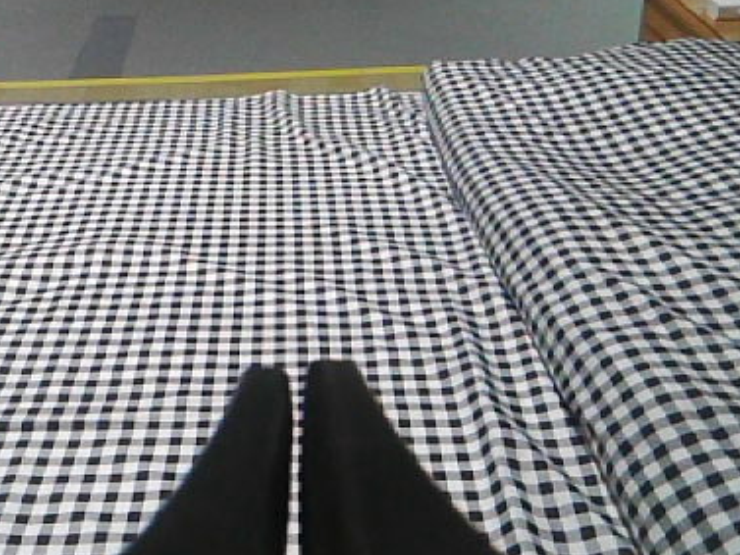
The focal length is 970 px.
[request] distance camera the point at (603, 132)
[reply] Estimated at 118.2 centimeters.
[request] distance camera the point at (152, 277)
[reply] Estimated at 101.7 centimeters.
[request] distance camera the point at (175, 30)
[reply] Estimated at 351.7 centimeters.
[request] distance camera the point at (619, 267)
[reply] Estimated at 90.8 centimeters.
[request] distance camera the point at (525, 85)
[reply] Estimated at 131.3 centimeters.
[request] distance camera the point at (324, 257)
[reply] Estimated at 105.0 centimeters.
